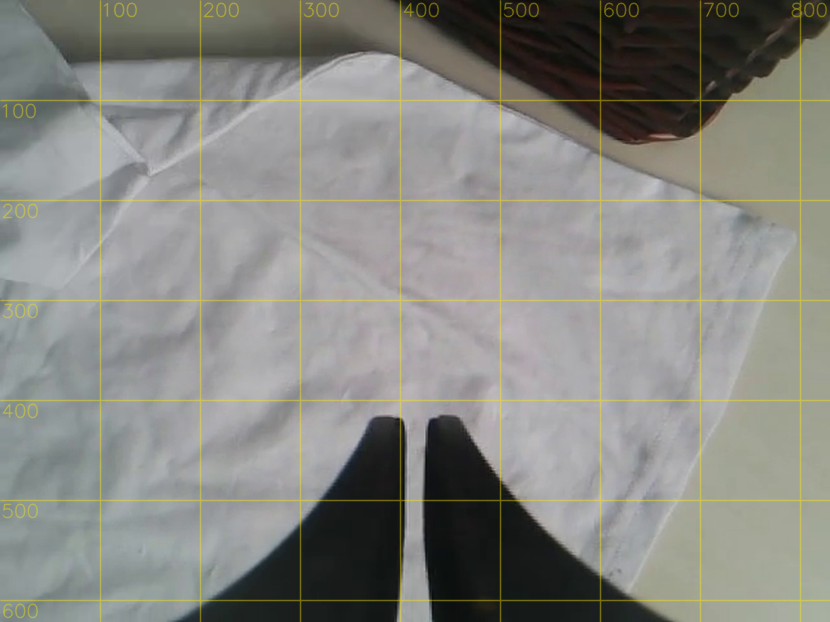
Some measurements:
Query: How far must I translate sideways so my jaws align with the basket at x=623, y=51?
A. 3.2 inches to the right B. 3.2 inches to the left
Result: A.
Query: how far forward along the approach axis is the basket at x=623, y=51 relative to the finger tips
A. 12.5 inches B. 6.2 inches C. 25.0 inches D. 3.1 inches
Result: B.
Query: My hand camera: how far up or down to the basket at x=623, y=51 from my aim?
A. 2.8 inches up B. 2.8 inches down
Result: A.
